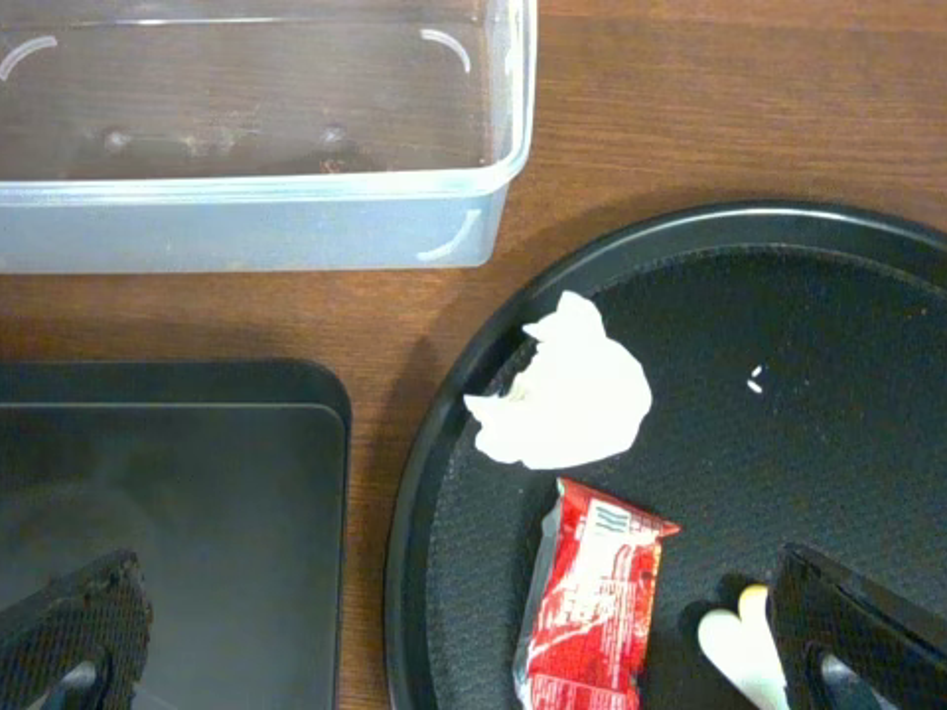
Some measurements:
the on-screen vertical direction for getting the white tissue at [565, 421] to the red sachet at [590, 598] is down
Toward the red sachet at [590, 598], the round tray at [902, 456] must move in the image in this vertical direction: down.
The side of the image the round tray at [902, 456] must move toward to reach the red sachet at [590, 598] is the left.
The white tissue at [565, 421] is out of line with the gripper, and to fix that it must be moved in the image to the left.
